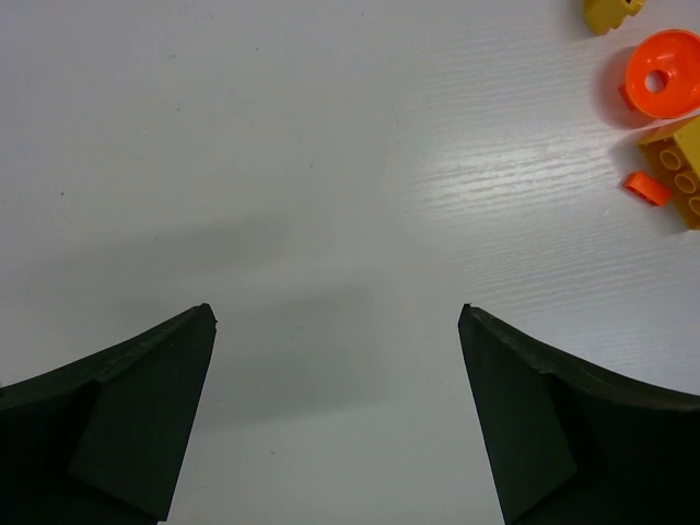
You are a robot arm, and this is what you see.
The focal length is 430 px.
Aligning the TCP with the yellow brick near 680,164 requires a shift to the right.
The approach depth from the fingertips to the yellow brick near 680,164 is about 108 mm.
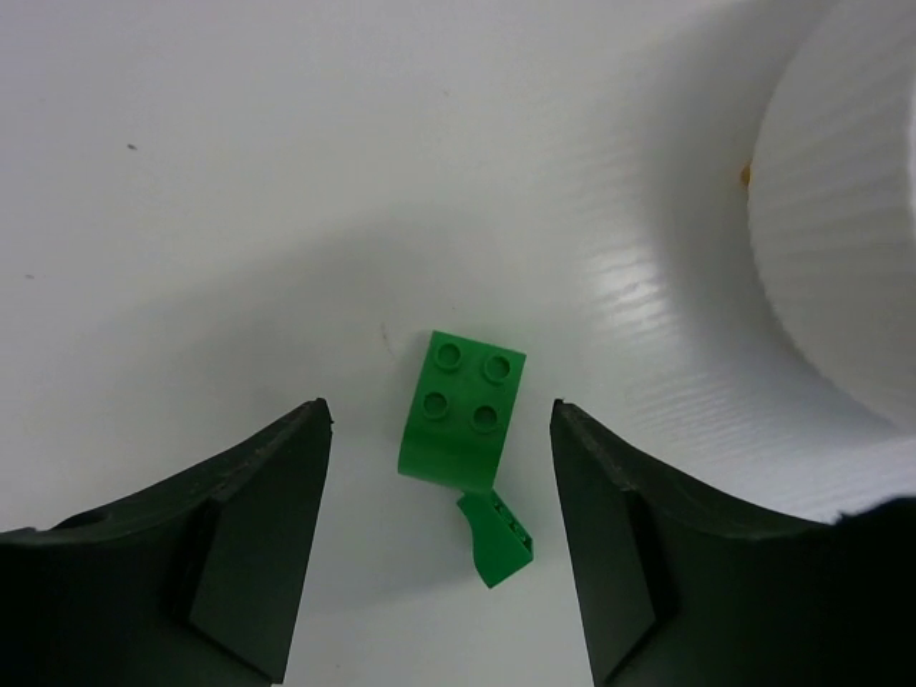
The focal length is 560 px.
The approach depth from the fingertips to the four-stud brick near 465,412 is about 13 mm.
